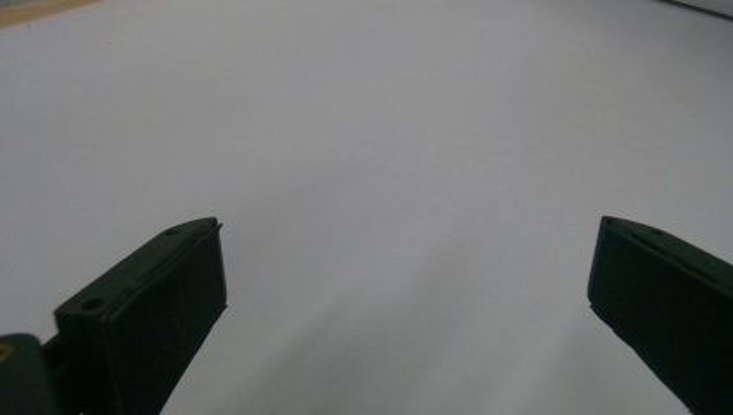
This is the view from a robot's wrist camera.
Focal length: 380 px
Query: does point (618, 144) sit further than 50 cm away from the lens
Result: no
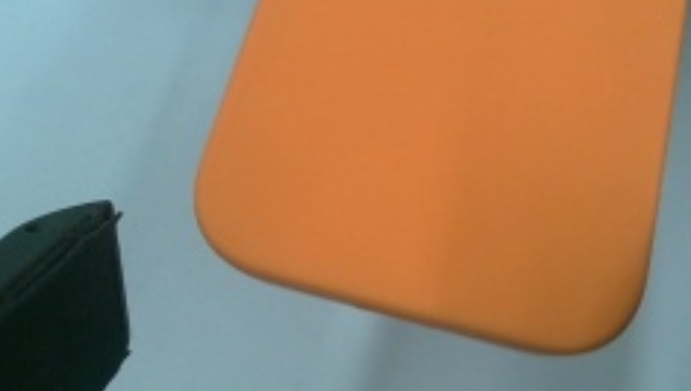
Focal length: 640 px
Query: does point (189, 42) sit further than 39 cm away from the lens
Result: no
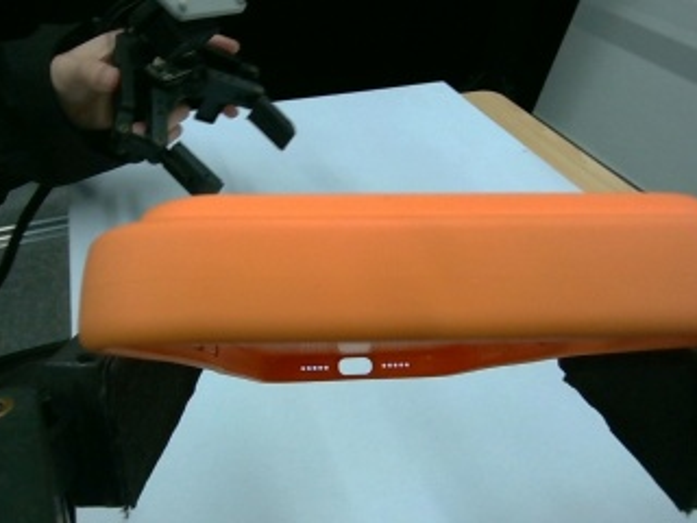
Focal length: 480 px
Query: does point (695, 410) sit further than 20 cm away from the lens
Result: no
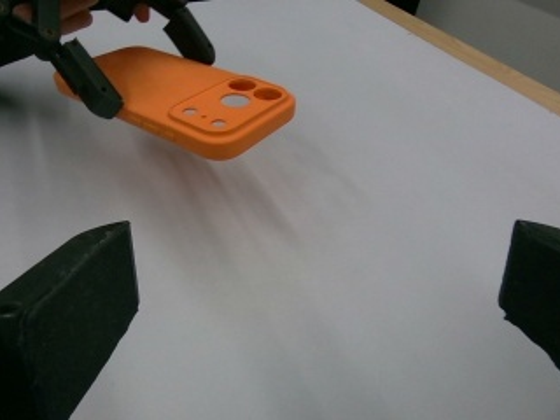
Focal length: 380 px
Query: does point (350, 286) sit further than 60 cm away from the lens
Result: no
